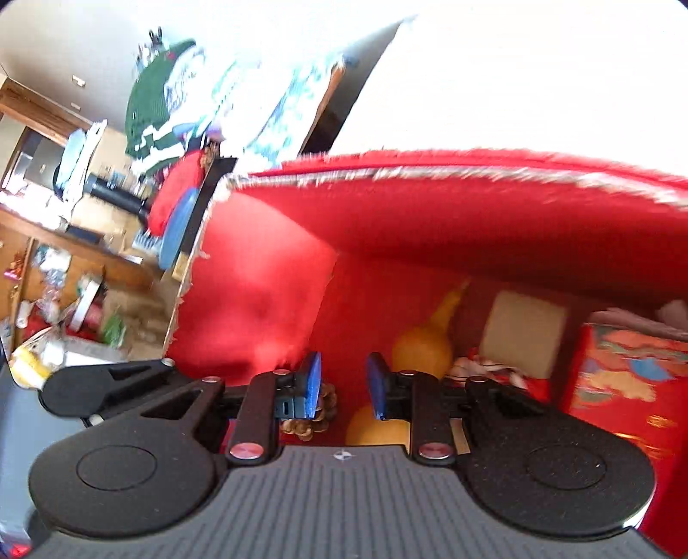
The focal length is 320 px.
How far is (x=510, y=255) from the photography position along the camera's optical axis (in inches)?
5.99

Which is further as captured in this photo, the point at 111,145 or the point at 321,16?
the point at 111,145

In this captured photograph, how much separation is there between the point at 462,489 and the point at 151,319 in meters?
2.236

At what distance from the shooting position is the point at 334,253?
0.279m

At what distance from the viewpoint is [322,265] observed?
0.270 meters

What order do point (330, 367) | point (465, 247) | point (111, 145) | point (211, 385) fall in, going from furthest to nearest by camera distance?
point (111, 145) → point (330, 367) → point (465, 247) → point (211, 385)

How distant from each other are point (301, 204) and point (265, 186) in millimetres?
27

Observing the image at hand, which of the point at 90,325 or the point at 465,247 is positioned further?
the point at 90,325

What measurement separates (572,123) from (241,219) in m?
0.271

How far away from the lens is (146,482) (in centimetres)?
3.9

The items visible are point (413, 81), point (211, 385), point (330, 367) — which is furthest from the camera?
point (413, 81)

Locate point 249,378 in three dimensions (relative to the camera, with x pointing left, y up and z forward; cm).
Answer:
(7.1, -7.5, 22.5)

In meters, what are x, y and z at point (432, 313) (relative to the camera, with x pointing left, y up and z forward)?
(-0.062, -0.024, 0.220)

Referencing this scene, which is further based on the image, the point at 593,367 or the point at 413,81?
the point at 413,81

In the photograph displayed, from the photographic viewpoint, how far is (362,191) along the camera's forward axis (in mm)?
141

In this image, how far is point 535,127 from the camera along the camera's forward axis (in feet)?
0.697

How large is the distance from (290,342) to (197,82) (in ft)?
1.713

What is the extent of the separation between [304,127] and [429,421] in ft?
1.398

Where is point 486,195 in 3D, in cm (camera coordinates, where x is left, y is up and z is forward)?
(-5.2, 3.0, 10.7)

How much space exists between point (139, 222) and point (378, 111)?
0.733 m

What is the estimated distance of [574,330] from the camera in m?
0.150

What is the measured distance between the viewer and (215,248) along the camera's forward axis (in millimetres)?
187

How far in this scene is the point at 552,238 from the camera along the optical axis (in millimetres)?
115
